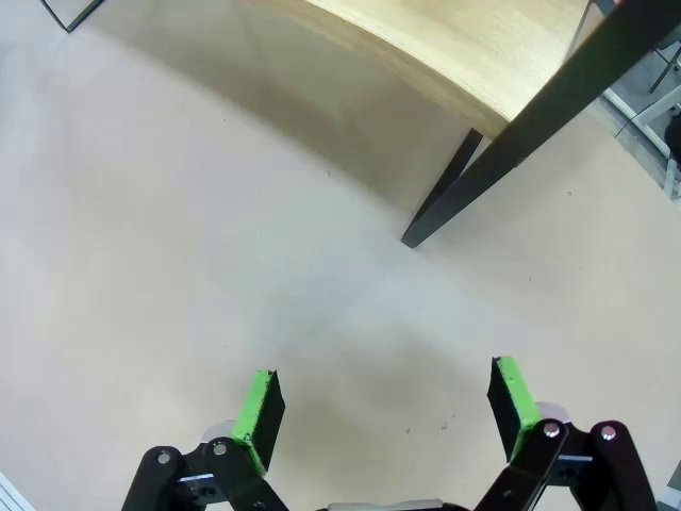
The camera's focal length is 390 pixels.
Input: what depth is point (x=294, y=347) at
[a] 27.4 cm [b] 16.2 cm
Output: [a] 27.4 cm
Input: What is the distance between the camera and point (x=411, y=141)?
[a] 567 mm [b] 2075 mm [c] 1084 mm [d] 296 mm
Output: [d] 296 mm
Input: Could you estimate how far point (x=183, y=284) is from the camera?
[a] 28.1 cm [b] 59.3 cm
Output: [a] 28.1 cm
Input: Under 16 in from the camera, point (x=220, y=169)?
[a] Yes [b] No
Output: [a] Yes
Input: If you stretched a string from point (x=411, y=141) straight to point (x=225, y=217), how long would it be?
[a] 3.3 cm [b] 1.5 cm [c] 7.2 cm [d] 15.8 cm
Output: [d] 15.8 cm
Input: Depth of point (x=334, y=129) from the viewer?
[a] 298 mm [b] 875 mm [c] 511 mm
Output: [a] 298 mm
